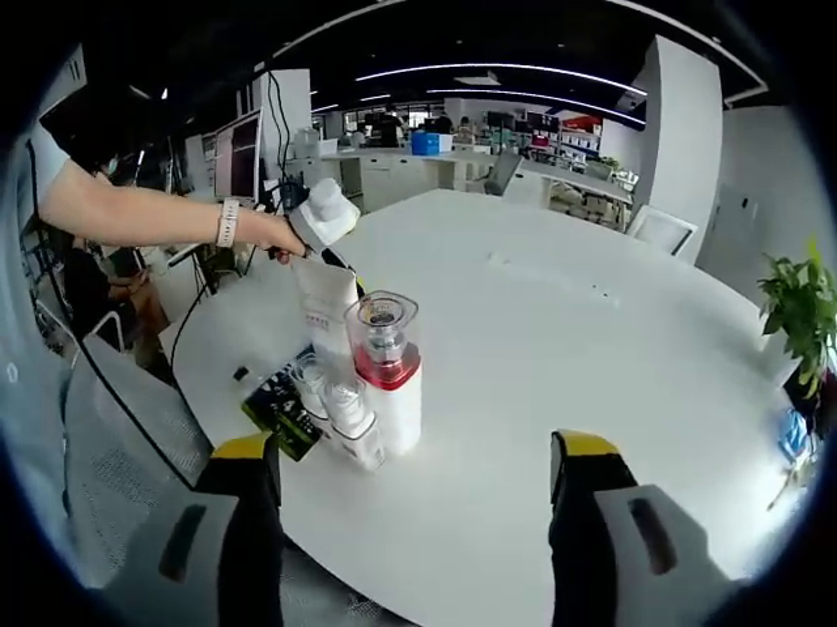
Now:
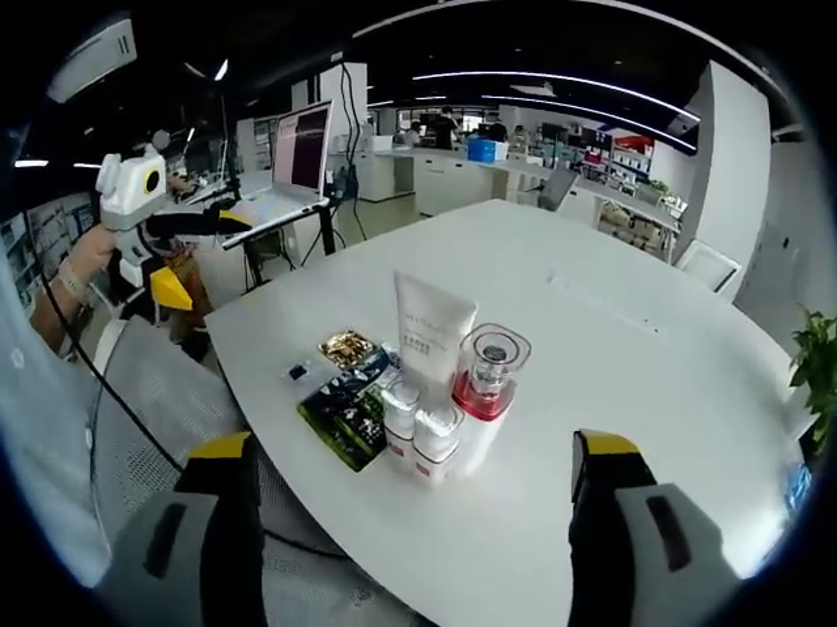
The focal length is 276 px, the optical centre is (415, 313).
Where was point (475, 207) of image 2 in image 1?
[415, 198]
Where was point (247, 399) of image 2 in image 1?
[199, 404]
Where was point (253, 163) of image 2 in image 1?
[203, 180]
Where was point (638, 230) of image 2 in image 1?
[592, 206]
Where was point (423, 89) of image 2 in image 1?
[367, 89]
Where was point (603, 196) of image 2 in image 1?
[551, 176]
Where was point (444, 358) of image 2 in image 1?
[341, 331]
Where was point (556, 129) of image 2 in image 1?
[502, 117]
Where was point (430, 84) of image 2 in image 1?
[374, 84]
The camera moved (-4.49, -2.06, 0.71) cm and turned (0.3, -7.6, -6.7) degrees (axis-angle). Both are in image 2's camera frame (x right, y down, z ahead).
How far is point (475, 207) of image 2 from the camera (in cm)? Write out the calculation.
Same point in image 1: (415, 198)
Lens distortion: too large to triangulate
Estimated depth ≈ 96.5 cm
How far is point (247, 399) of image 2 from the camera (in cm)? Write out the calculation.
Same point in image 1: (199, 404)
Lens distortion: too large to triangulate
Estimated depth ≈ 29.8 cm
